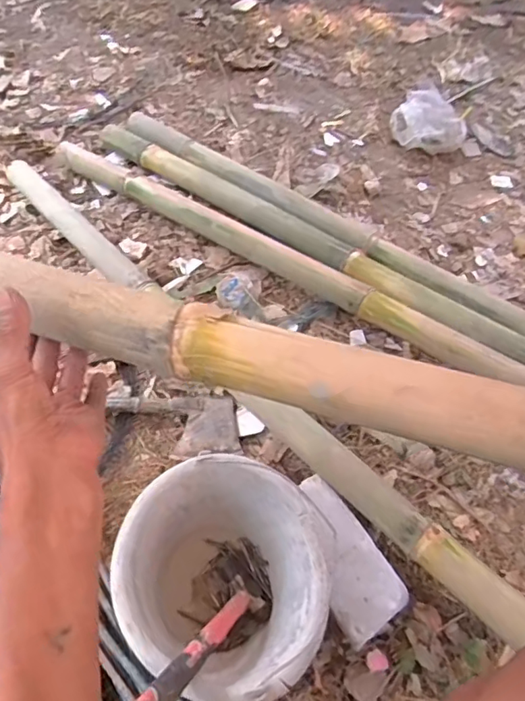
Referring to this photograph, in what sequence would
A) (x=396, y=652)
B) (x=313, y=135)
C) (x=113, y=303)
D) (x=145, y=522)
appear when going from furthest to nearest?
1. (x=313, y=135)
2. (x=396, y=652)
3. (x=145, y=522)
4. (x=113, y=303)

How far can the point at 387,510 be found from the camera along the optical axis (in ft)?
2.403

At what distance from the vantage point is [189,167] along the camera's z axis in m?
1.251

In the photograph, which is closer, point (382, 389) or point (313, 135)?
point (382, 389)

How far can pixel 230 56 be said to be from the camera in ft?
5.250

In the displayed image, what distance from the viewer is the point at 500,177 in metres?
1.325

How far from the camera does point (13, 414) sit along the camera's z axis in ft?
1.178

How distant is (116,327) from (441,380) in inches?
9.30

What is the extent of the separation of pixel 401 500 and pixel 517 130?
1.137 meters

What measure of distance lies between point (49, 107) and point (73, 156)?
0.327 metres

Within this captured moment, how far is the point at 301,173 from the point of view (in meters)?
1.313

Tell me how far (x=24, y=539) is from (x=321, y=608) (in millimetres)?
409

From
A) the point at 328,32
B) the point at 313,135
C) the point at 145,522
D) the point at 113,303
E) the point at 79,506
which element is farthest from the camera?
the point at 328,32

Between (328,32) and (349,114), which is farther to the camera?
(328,32)

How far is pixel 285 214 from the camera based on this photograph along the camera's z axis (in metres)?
1.138

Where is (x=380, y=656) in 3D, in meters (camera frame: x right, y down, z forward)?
(0.153, 0.394, 0.698)

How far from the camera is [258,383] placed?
0.382 metres

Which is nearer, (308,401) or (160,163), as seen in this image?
(308,401)

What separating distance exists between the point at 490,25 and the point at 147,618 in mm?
1890

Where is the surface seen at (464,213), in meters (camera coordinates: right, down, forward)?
(0.472, -0.321, 1.263)

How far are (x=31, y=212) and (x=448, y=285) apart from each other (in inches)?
36.32

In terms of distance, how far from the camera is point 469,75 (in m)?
1.487

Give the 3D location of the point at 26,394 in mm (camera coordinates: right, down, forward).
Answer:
(-161, 30, 369)
